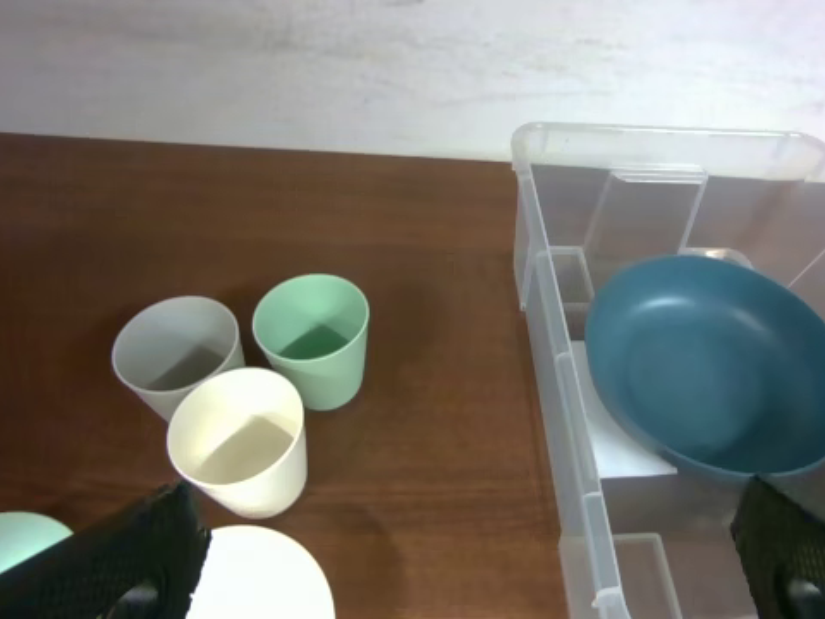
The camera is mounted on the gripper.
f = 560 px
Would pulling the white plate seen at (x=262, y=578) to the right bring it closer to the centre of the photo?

yes

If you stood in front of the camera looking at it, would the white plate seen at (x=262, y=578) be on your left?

no

